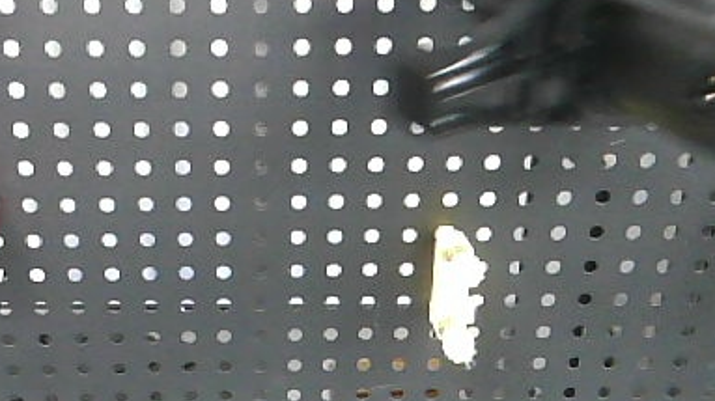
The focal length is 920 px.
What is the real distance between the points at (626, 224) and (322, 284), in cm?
13.2
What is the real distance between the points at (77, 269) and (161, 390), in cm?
7.0
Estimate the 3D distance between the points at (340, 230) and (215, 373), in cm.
8.8
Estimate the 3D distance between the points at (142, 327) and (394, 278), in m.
0.112
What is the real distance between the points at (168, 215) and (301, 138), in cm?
6.3
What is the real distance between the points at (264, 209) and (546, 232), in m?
0.120
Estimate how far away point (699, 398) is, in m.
0.427
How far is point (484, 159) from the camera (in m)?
0.374
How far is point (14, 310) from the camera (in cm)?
39.7
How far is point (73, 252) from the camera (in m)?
0.387
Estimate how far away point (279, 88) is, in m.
0.361
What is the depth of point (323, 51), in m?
0.356
